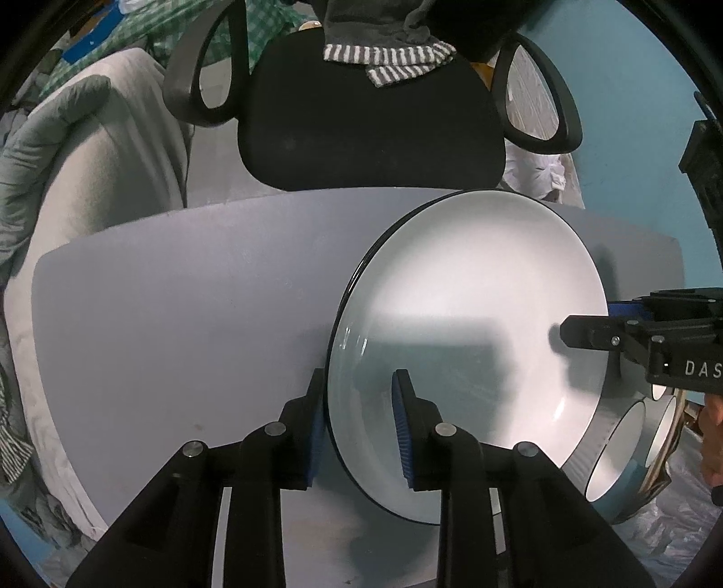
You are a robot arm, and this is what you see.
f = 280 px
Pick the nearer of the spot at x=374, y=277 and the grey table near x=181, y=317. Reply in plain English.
When the spot at x=374, y=277 and the grey table near x=181, y=317 are compared by distance to the camera, the closer is the spot at x=374, y=277.
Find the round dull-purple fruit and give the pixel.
This image doesn't seem to have a round dull-purple fruit in it.
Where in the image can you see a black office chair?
x=371, y=118
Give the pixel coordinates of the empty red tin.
This photo doesn't show any empty red tin.
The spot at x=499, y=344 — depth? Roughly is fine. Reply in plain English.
The spot at x=499, y=344 lies at roughly 6 inches from the camera.
